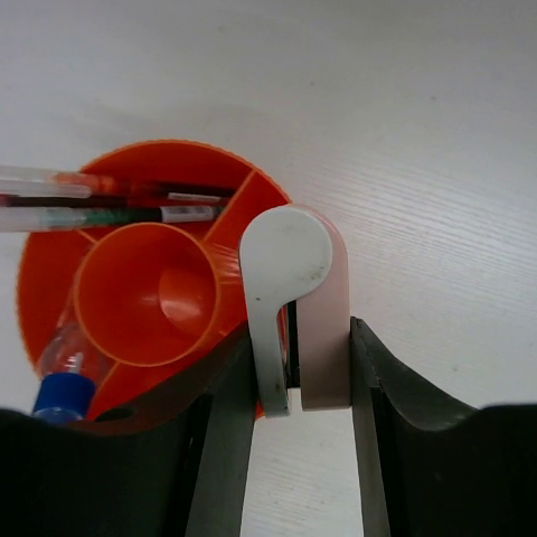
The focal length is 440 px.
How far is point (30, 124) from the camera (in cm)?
30.7
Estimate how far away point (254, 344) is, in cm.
12.7
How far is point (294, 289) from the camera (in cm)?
12.4
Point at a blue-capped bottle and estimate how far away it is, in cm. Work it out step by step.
Pixel: (71, 366)
Edge pixels: (39, 359), (96, 388)
Apparent size = √((96 − 39)² + (388 − 359)²) = 64 px
Physical size ≈ 3.0 cm
Distance = focal length × physical size ÷ apparent size = 440 × 3.0 ÷ 64 = 20.6 cm
